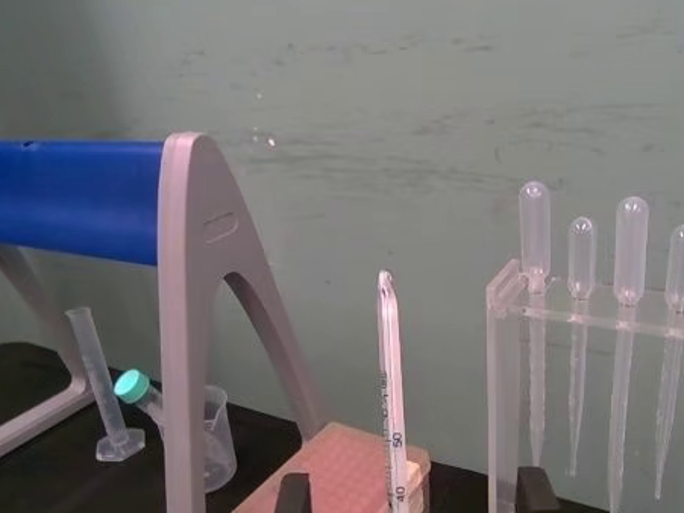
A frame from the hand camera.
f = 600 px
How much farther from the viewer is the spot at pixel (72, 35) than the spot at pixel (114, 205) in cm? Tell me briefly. That's about 56.6 cm.
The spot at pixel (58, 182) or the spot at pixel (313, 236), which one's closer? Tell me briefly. The spot at pixel (58, 182) is in front.
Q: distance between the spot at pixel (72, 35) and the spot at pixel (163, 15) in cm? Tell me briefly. Straight line: 20.0 cm.
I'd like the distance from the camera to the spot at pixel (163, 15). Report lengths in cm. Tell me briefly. About 81.1 cm.
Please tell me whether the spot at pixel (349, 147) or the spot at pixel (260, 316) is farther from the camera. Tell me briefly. I think the spot at pixel (349, 147).
